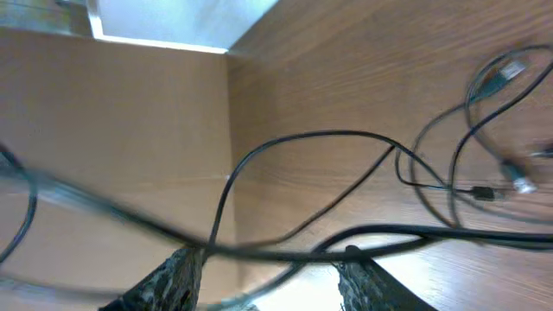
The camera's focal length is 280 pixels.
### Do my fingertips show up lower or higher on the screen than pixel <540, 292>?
In the picture, the fingertips appear higher than pixel <540, 292>.

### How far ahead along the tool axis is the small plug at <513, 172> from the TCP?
About 17.1 cm.

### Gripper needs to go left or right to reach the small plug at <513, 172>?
Easy: right.

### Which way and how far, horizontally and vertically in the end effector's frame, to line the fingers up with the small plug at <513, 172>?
Shift 23.4 cm to the right and 5.8 cm down.

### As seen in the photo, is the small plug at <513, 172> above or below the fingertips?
The small plug at <513, 172> appears above the fingertips in the photo.

